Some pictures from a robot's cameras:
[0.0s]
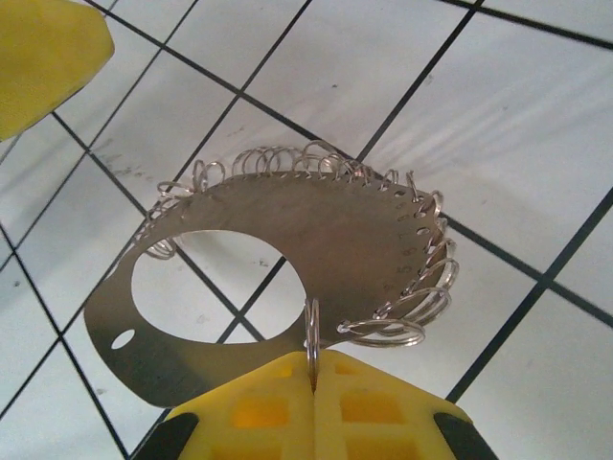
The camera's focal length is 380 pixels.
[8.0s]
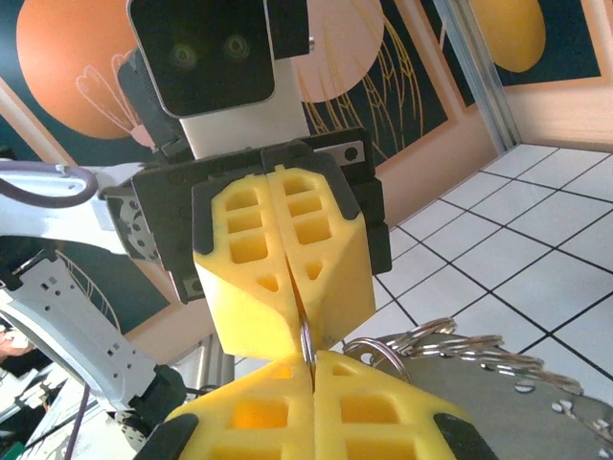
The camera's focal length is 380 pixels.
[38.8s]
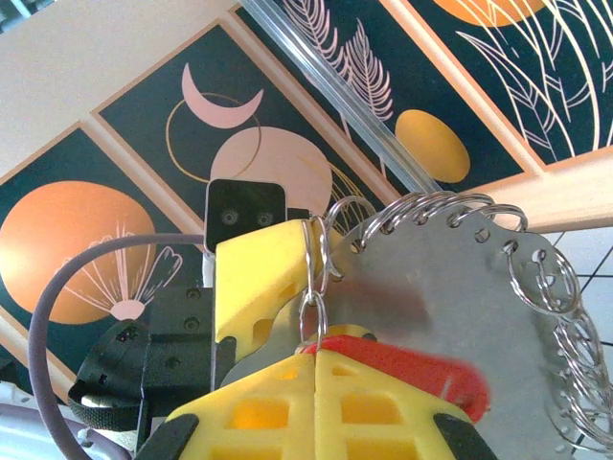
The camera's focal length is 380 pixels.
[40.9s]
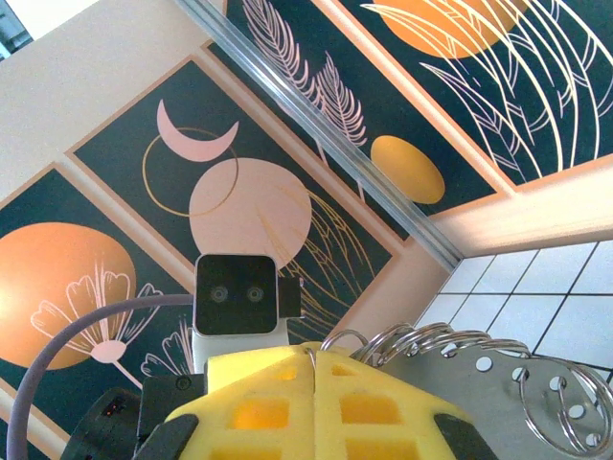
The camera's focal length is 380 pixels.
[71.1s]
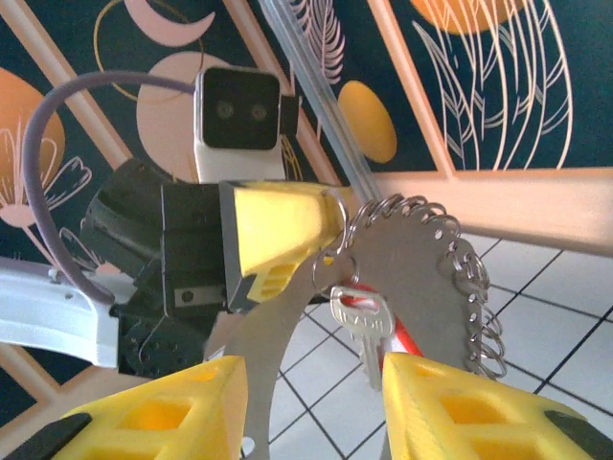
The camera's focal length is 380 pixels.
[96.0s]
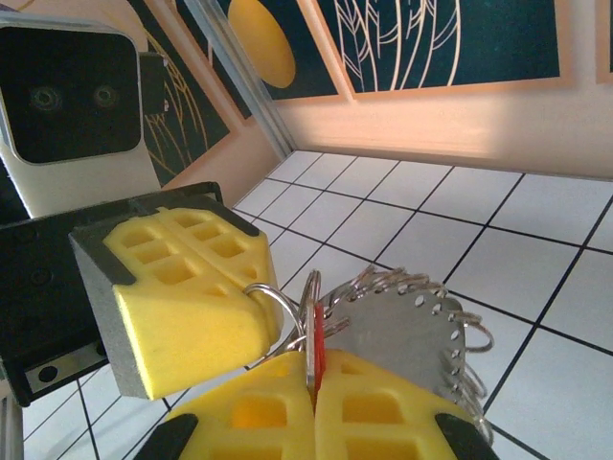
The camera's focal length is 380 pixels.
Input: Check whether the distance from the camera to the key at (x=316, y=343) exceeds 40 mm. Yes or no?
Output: yes
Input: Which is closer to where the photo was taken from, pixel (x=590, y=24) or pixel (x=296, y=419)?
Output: pixel (x=296, y=419)
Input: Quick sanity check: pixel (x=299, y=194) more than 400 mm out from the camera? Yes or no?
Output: yes
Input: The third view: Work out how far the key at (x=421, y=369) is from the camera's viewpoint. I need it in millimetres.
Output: 98
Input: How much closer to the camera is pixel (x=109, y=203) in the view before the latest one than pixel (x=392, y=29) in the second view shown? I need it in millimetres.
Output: 471
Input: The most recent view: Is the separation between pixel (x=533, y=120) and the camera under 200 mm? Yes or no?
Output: no
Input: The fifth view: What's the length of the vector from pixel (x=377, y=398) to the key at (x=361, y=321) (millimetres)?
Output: 365
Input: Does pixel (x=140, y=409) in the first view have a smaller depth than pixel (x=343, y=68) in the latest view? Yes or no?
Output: yes
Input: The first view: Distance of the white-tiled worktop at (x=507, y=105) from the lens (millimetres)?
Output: 172
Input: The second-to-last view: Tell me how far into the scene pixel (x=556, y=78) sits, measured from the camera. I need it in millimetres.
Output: 423
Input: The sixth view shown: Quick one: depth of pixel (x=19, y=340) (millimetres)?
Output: 128
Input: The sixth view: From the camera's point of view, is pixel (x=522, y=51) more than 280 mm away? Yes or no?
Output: yes
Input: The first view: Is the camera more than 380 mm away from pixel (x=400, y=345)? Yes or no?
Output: no
